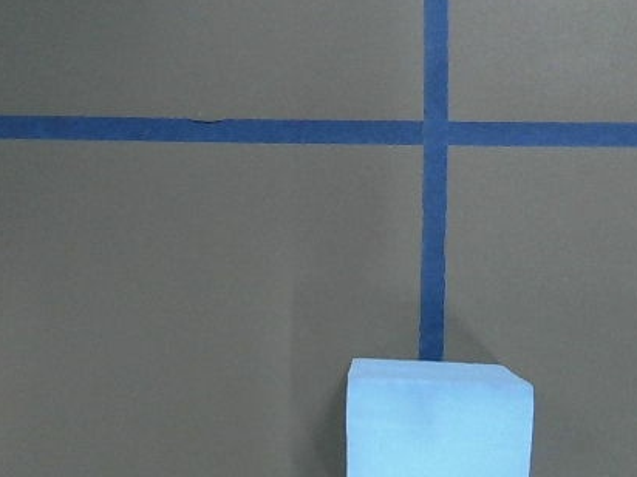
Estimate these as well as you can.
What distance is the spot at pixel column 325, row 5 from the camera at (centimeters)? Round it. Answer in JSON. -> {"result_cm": 30}
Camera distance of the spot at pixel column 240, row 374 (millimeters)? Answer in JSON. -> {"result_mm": 290}
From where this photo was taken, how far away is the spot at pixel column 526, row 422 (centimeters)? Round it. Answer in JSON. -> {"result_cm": 21}
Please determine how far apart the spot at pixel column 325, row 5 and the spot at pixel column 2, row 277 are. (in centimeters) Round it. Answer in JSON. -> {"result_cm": 18}
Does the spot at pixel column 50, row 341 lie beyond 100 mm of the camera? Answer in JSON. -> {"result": true}
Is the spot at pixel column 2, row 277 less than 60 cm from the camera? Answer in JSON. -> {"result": true}
